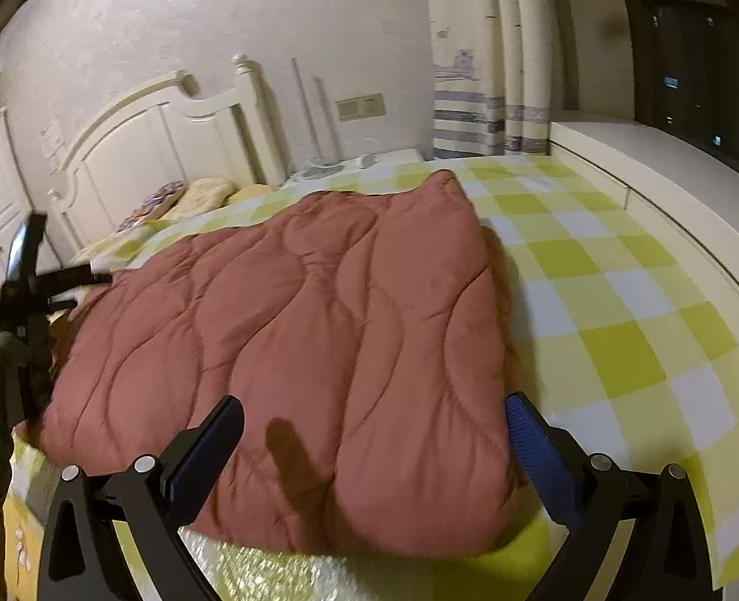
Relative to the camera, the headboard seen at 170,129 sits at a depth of 38.5 inches.
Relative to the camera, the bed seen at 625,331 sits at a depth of 6.6 inches.
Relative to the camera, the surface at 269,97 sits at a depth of 38.4 inches.
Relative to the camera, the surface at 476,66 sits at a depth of 24.5 inches.
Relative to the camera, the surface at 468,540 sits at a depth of 3.3 inches.
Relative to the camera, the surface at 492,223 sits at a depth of 11.8 inches.
